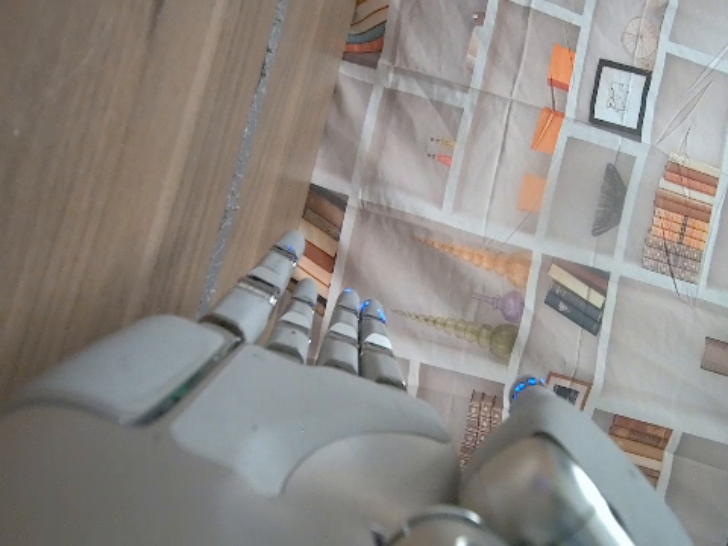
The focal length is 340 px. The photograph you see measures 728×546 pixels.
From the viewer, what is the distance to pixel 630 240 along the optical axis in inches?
20.92

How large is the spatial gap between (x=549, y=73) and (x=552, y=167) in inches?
5.33

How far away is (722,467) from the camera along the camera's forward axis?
1.709 ft

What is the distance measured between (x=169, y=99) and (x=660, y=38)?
0.74 meters

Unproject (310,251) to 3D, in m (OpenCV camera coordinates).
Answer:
(-0.081, -0.030, 0.525)

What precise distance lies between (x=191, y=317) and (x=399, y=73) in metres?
0.47

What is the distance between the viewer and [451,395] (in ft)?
1.70

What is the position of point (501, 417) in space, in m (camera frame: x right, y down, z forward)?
(0.217, 0.211, 0.516)

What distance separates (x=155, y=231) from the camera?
7.24 inches

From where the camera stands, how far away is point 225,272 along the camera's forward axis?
28.5cm

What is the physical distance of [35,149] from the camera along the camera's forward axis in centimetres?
11.5

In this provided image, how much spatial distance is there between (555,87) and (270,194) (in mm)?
479

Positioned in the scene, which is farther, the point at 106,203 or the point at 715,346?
the point at 715,346

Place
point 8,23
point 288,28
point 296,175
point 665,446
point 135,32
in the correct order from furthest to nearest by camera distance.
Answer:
point 665,446, point 296,175, point 288,28, point 135,32, point 8,23

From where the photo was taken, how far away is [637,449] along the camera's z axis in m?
0.52

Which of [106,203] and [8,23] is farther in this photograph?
[106,203]

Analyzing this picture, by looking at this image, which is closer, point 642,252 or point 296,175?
point 296,175

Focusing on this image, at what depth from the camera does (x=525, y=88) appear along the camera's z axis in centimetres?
52.8

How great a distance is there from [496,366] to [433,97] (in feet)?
1.33

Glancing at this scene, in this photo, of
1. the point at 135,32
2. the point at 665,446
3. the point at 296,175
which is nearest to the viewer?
the point at 135,32

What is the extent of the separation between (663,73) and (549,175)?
24.8 centimetres

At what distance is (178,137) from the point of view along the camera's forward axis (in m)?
0.18

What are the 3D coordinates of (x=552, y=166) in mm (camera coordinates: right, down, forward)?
(304, -158, 532)
